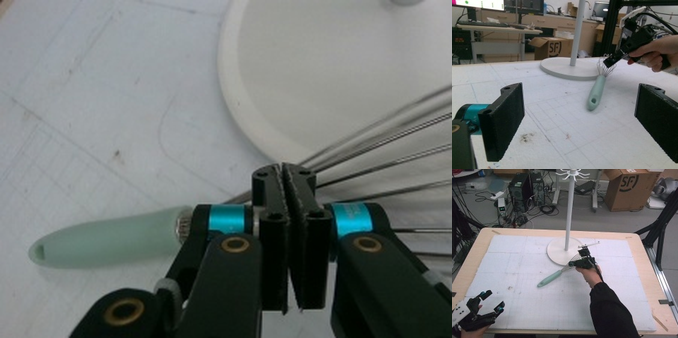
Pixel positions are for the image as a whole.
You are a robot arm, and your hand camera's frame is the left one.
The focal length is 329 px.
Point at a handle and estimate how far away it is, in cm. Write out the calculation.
Pixel: (109, 239)
Edge pixels: (109, 220), (117, 264)
Apparent size = √((117 − 109)² + (264 − 220)²) = 45 px
Actual size ≈ 2.5 cm
Distance from the camera = focal length × actual size / apparent size = 329 × 2.5 / 45 = 18.3 cm
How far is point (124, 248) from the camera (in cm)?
17.3
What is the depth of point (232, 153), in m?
0.18
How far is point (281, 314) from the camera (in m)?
0.14
